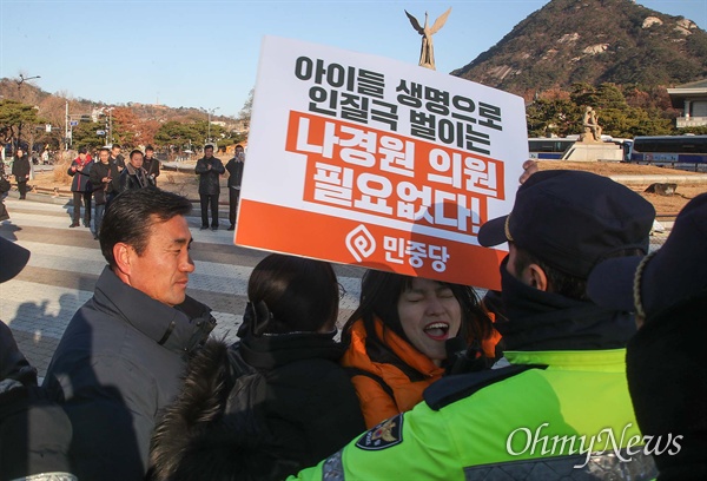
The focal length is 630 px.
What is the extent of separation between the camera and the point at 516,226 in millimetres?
1410

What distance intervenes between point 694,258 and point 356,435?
107 cm

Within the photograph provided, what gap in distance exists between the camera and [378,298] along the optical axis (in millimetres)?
2158

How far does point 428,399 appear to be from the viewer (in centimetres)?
120

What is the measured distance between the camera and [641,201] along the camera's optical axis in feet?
4.57

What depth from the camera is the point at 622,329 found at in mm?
1280

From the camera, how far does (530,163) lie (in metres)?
2.25

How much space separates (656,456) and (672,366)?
0.41 feet

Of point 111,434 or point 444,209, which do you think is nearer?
point 111,434

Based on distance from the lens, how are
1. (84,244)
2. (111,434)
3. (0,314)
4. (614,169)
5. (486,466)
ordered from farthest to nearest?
1. (614,169)
2. (84,244)
3. (0,314)
4. (111,434)
5. (486,466)

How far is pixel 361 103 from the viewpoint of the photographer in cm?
209

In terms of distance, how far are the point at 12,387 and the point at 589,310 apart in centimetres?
117

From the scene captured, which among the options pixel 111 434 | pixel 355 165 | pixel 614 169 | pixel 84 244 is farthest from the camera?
pixel 614 169

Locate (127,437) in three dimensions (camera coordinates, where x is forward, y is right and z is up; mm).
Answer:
(1655, -592, -518)

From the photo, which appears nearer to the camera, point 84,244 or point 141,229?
point 141,229

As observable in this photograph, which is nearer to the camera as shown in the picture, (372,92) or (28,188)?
(372,92)

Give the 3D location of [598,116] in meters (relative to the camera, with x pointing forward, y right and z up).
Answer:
(49.94, 19.35, 9.84)

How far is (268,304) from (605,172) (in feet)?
95.0

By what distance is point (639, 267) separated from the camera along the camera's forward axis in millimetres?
881

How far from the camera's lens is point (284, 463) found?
5.07ft

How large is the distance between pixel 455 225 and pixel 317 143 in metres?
0.52

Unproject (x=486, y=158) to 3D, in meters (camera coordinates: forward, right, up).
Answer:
(2.23, 0.47, 0.29)

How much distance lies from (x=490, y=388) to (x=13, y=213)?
52.0 ft
